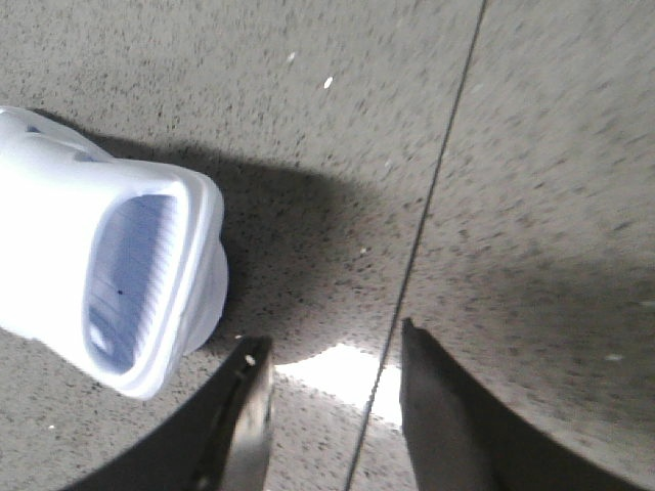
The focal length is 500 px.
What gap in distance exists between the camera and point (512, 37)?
9.02 inches

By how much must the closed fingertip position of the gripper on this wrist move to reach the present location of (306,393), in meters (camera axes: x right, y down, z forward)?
(-0.012, 0.047, 0.135)

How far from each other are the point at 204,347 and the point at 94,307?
92 mm

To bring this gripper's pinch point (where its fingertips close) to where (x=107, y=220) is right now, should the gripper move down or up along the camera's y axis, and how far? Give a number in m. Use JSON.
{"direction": "up", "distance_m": 0.037}

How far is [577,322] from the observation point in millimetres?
206

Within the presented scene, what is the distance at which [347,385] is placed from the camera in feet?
0.798

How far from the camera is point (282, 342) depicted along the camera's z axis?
260 millimetres

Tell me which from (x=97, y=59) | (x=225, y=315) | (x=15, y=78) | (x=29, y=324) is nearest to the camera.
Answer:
(x=29, y=324)

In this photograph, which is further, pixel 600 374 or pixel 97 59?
pixel 97 59

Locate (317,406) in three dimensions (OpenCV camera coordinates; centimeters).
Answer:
(-0.3, 8.5, 24.8)

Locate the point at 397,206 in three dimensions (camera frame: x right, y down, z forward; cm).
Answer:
(3.5, -1.3, 24.3)

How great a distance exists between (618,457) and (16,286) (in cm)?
25.1

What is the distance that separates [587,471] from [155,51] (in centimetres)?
32.5

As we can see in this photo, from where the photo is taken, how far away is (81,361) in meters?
0.209

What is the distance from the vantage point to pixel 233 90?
0.291 metres

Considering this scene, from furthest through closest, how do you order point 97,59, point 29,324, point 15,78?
point 15,78 → point 97,59 → point 29,324

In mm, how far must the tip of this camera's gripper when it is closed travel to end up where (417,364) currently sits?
25

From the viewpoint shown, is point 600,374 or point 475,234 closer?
point 600,374

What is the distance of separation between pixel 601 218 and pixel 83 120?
1.029 ft

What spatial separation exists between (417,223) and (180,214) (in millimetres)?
111

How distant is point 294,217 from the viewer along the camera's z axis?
0.872ft

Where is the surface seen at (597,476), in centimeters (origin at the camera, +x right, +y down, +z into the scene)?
(3.5, 3.1, 6.5)

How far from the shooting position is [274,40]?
283mm

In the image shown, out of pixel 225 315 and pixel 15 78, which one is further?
pixel 15 78

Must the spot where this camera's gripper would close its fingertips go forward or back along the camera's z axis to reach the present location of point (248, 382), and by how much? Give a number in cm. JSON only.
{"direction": "back", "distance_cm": 2.6}

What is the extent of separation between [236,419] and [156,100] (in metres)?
0.277

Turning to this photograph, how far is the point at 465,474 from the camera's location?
63mm
